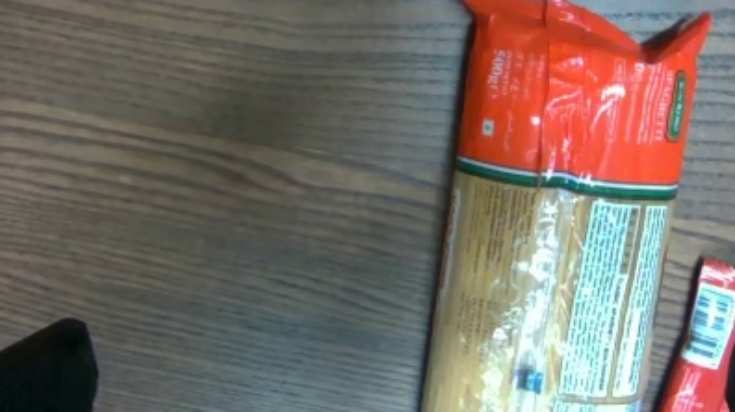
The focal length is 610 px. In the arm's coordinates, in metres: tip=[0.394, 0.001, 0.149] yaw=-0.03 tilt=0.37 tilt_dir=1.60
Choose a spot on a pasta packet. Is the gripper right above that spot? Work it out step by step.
Pasta packet: at (568, 268)
Spot straight below the gripper: (411, 189)
Gap right in the image ≈ 0.057 m
Gap up in the image ≈ -0.021 m
Image right, in the arm's axes = (cos(yaw), sin(yaw)) = (cos(-0.03), sin(-0.03)) = (1.000, -0.030)
Image up, in the arm's axes = (-sin(yaw), cos(yaw)) = (0.030, 1.000)
Move = gap right × image right + gap up × image up = 0.057 × (1.000, -0.030) + (-0.021) × (0.030, 1.000) = (0.056, -0.023) m
Goal = tip + move = (0.394, 0.001) + (0.056, -0.023) = (0.450, -0.022) m
Distance to move = √(0.056² + (-0.023)²) = 0.061 m
Lined up (within 0.02 m)? 0.061 ≥ 0.02, so no
